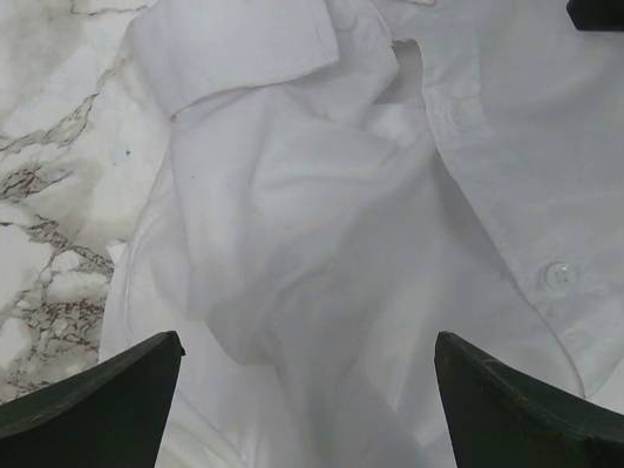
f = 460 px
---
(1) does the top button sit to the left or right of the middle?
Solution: right
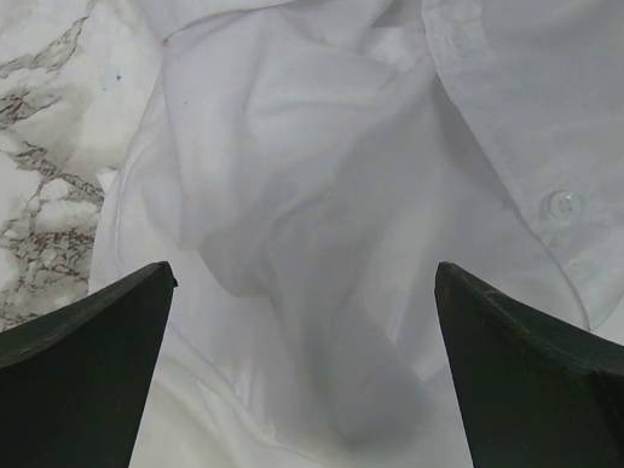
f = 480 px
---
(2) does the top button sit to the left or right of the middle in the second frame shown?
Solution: right
